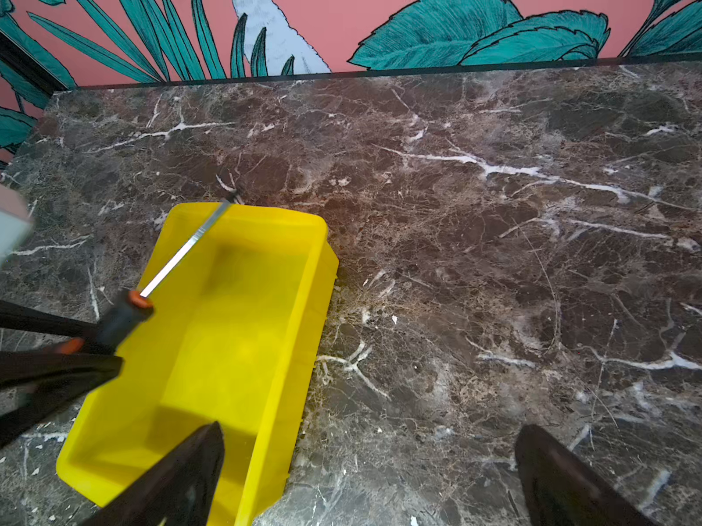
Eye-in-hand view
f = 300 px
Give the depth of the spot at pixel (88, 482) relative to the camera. Estimated at 9.1 in.
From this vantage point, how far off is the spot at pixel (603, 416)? Roughly 8.8 in from the viewpoint.
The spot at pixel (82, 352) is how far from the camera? Its depth is about 7.8 in.
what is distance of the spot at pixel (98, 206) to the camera Estimated at 19.1 in.
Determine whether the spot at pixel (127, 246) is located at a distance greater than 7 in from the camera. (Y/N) Y
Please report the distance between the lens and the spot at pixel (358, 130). Looks like 15.8 in.
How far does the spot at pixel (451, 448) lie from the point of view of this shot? I'd estimate 9.6 in.
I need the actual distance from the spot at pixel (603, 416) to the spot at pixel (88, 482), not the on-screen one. Approximately 15.9 in.
